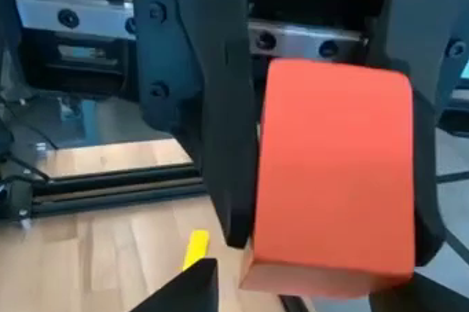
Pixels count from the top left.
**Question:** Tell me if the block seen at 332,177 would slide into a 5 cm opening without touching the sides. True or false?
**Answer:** true

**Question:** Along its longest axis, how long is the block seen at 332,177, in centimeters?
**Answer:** Taking its longest dimension, the block seen at 332,177 measures about 5.2 cm.

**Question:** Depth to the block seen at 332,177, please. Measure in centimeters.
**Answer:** In camera coordinates, the block seen at 332,177 has a depth of 8.9 cm.

